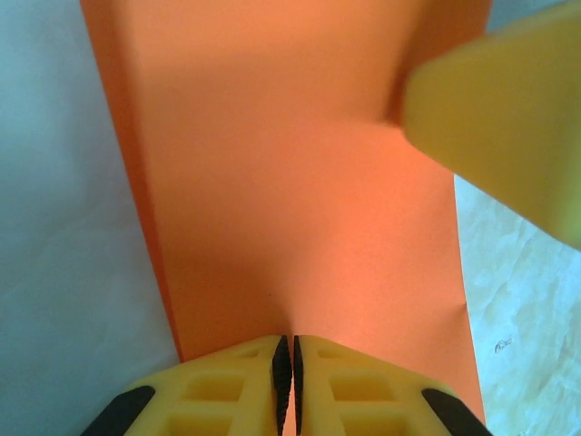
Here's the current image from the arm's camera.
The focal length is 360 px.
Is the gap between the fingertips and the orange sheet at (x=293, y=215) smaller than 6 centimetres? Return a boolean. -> true
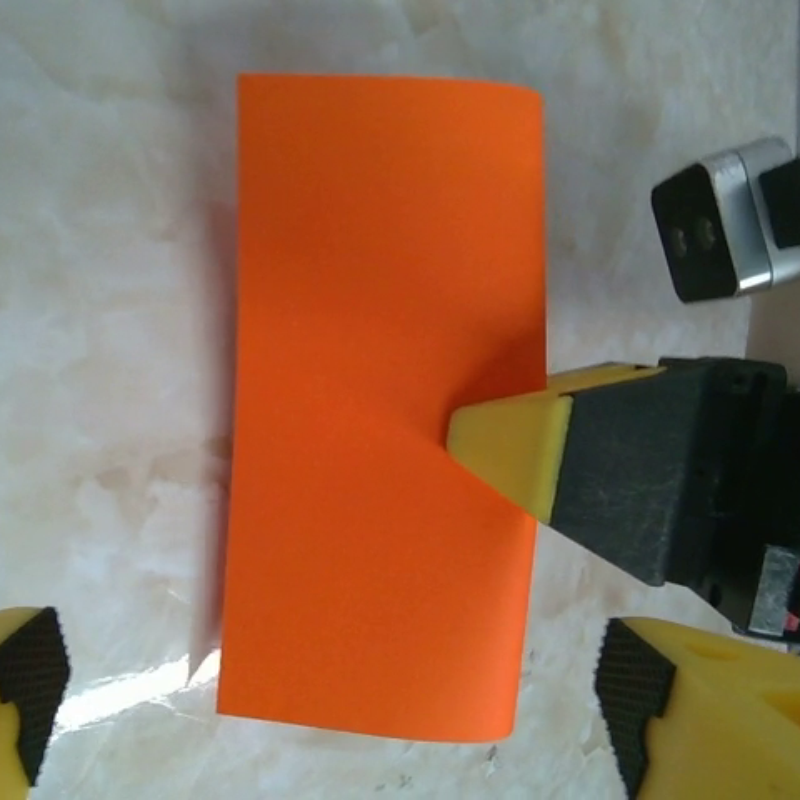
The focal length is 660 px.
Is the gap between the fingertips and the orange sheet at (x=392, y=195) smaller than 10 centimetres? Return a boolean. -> false
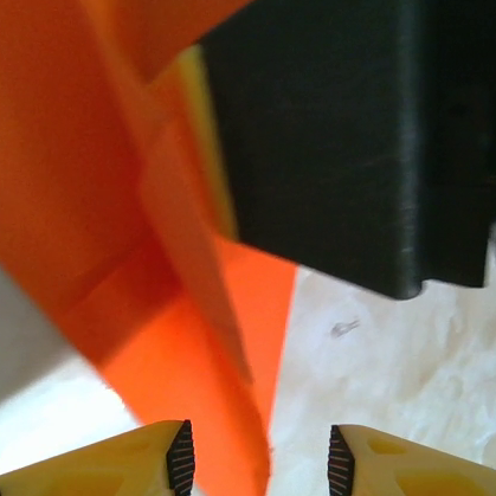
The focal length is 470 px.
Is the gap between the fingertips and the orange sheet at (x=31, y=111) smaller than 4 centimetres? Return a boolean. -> false
